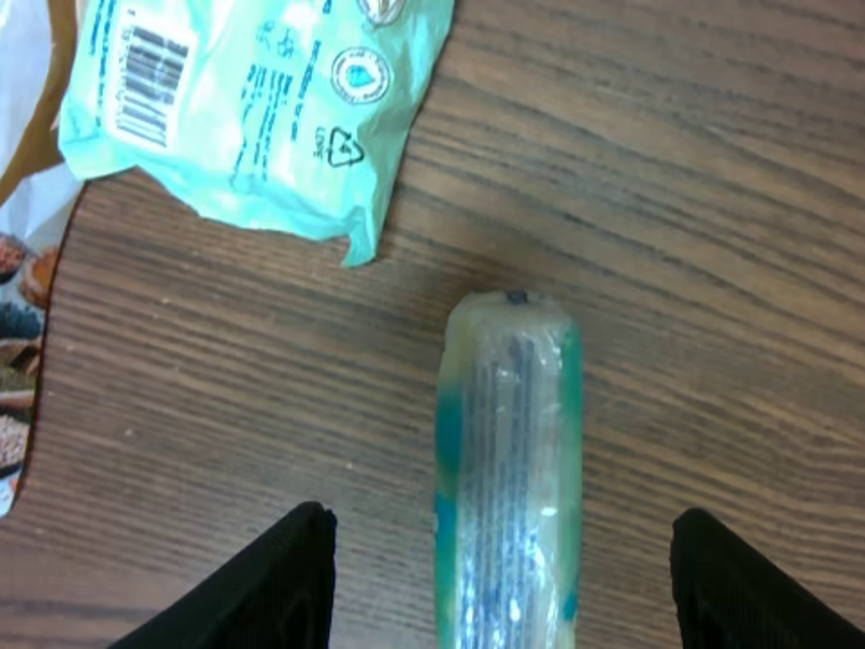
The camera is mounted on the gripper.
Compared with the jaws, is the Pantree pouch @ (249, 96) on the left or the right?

left

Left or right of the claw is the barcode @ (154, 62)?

left

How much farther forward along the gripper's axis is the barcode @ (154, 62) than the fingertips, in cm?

6.8 centimetres

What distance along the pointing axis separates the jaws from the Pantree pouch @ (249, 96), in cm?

6.7 centimetres

